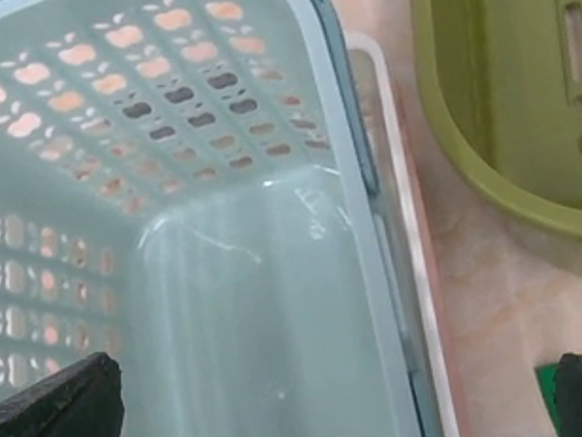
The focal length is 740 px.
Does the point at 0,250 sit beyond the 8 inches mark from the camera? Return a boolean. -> true
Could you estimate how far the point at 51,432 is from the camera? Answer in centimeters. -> Roughly 11 centimeters.
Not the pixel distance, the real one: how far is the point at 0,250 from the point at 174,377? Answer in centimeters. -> The distance is about 12 centimeters.
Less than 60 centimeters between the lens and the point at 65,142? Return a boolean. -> true
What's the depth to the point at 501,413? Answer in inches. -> Approximately 15 inches.
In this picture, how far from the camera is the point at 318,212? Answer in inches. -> It's roughly 16 inches from the lens.
